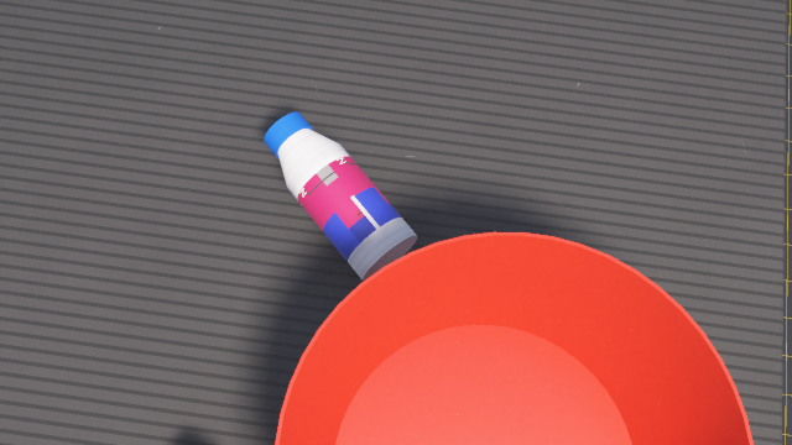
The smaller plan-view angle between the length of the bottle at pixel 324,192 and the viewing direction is 43°.
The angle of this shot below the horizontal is 72°.
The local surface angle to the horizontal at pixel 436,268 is 86°.
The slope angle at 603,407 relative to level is 0°.
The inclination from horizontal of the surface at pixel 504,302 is 75°.
